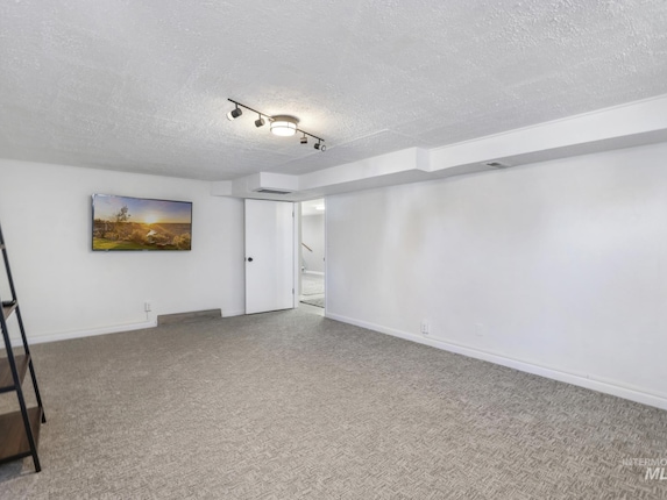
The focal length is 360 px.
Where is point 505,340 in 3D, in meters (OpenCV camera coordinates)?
(1.84, 0.96, 3.82)

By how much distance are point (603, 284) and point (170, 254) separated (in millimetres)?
5470

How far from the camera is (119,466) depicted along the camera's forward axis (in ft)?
6.86

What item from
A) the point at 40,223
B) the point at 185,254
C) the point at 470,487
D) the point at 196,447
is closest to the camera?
the point at 470,487

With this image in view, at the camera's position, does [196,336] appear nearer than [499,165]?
No

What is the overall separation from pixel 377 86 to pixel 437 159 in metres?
1.78

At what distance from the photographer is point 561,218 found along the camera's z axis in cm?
339

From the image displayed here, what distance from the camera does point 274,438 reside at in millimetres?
2401

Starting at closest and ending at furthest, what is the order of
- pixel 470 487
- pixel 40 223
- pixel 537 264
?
pixel 470 487 < pixel 537 264 < pixel 40 223

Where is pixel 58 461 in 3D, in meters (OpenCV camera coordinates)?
(-1.65, 1.27, 2.15)

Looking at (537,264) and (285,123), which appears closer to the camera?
(285,123)

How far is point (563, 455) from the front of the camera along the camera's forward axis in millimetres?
2211

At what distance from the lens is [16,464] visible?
2109 millimetres

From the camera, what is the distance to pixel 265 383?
10.9 feet

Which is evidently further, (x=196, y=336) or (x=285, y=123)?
(x=196, y=336)

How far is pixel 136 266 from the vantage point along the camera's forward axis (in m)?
5.25

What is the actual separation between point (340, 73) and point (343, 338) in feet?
11.4

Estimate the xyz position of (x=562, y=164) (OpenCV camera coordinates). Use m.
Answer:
(2.17, -0.81, 3.38)

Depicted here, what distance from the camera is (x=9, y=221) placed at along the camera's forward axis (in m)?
4.33

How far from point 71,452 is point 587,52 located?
12.5 ft

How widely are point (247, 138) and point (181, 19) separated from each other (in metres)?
1.84

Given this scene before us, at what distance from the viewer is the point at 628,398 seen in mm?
2984

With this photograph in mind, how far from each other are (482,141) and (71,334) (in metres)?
5.50
